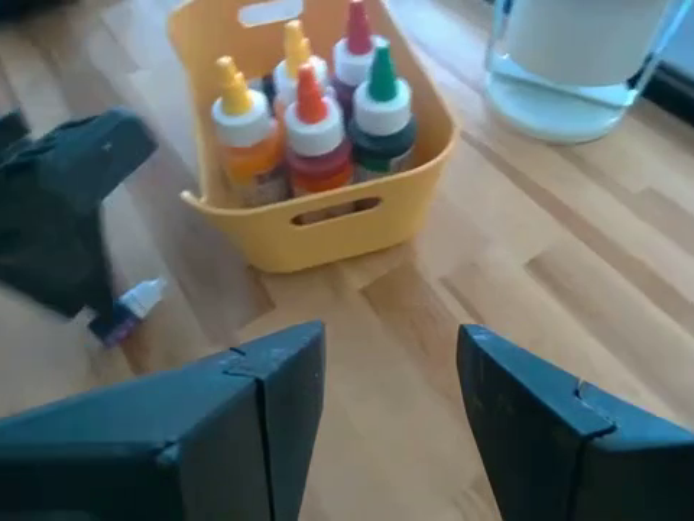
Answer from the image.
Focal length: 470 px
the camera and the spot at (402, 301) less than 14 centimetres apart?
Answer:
no
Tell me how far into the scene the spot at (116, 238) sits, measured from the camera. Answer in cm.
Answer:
about 31.6 centimetres
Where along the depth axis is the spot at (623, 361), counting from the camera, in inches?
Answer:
about 9.8 inches
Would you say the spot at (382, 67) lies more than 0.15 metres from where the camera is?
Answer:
yes
